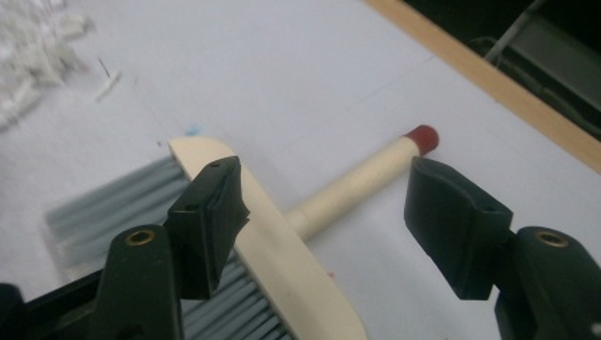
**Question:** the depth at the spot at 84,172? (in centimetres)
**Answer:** 18

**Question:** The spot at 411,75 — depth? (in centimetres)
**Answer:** 30

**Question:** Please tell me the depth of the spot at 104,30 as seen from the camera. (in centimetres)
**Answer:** 24

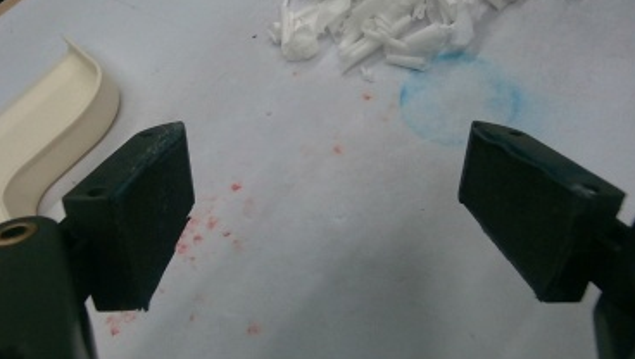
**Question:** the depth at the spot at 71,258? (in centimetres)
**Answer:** 7

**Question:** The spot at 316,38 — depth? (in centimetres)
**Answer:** 19

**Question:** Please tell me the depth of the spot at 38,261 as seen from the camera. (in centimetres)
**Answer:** 6

